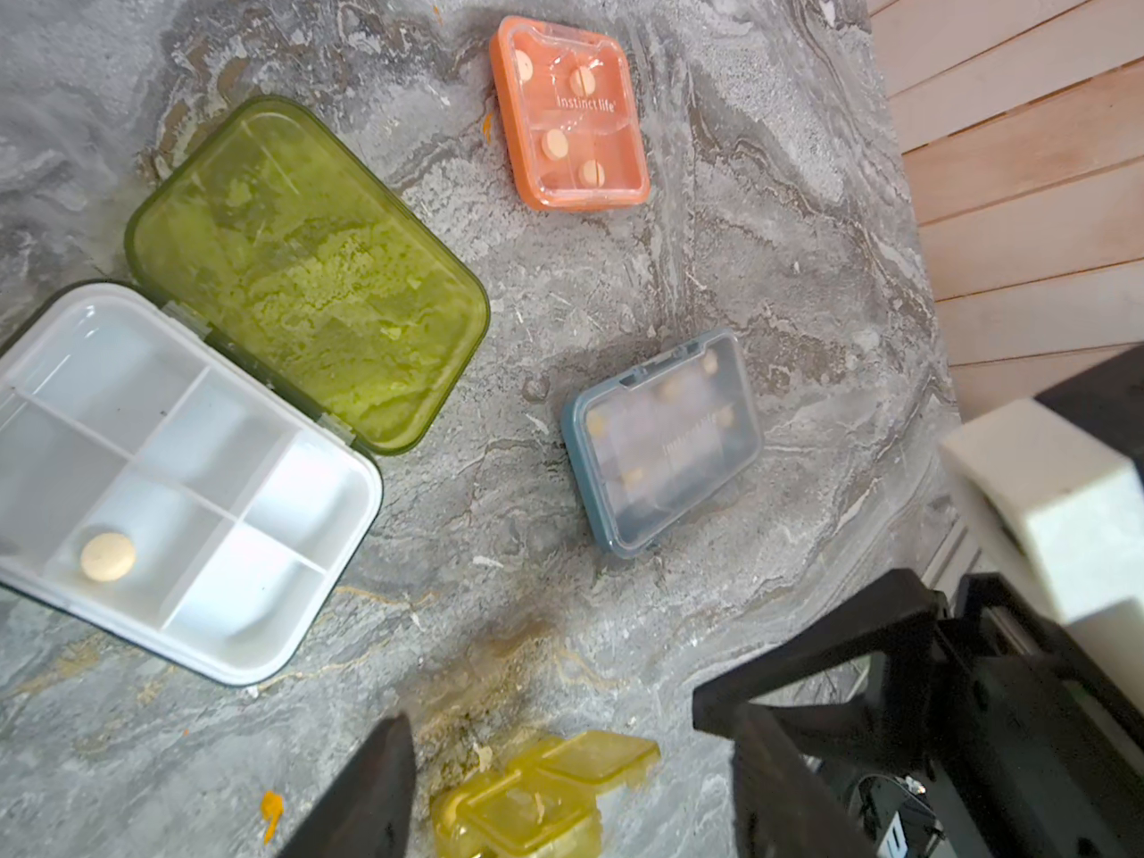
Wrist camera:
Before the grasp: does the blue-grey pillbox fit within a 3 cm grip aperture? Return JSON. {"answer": false}
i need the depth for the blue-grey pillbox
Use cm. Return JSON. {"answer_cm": 25.9}
